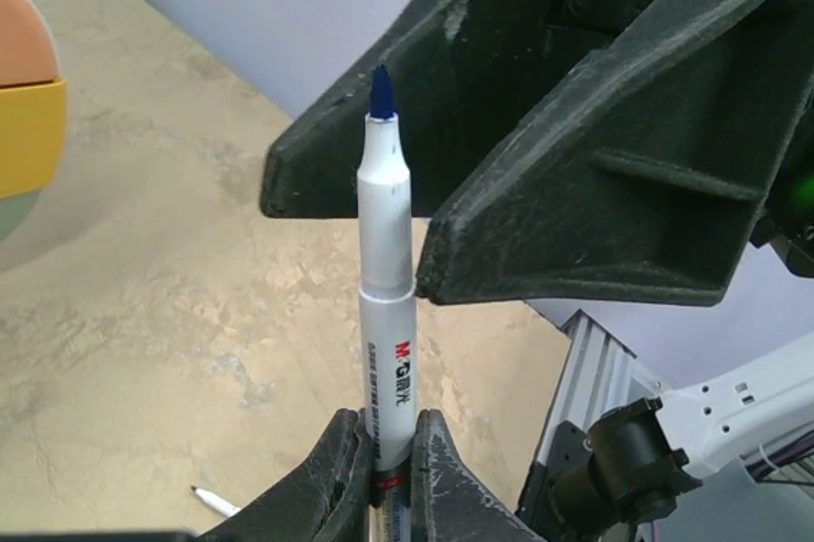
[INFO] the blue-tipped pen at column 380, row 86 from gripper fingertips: 8.3 cm.
